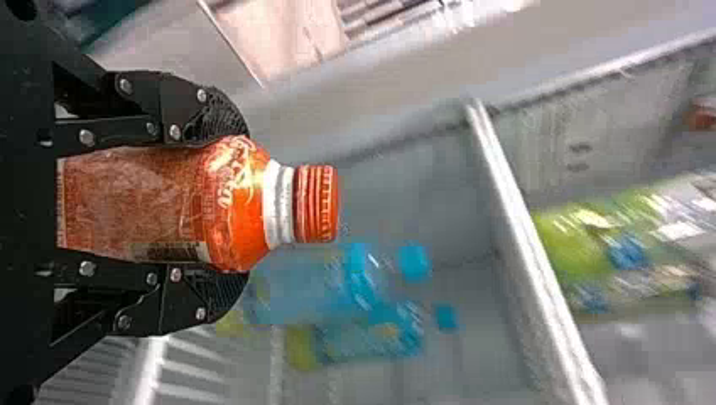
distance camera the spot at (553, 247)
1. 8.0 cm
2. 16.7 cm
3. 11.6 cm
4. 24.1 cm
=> 4
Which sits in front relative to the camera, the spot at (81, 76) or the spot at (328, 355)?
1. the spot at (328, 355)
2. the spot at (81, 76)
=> 2
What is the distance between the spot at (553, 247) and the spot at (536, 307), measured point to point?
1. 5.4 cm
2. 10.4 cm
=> 1
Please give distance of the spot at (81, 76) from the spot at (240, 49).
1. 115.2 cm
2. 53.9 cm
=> 1
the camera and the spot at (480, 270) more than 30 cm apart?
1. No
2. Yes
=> 2
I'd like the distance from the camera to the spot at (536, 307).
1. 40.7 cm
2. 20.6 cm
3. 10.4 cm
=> 2
